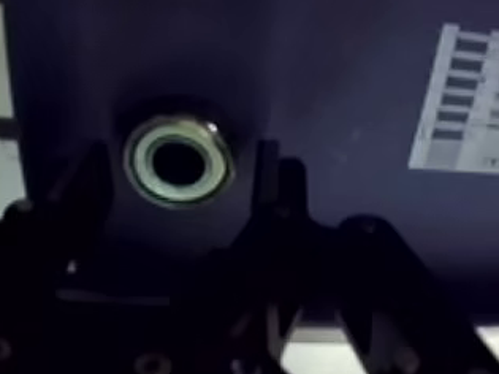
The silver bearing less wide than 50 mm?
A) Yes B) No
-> A
